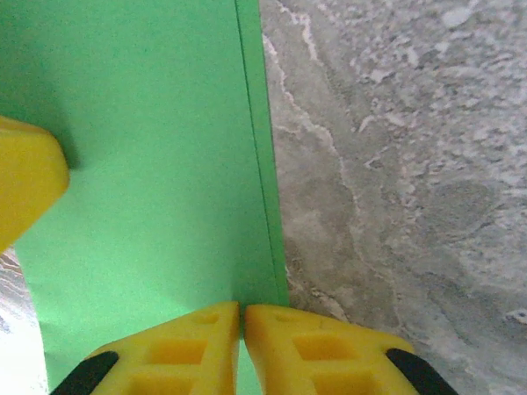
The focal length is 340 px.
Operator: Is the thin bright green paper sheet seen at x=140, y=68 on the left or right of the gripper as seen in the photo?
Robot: left
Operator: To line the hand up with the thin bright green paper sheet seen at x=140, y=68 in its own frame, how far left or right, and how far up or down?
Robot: left by 2.5 cm, then up by 6.3 cm
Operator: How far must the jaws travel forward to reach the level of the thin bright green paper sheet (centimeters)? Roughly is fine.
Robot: approximately 1 centimeter
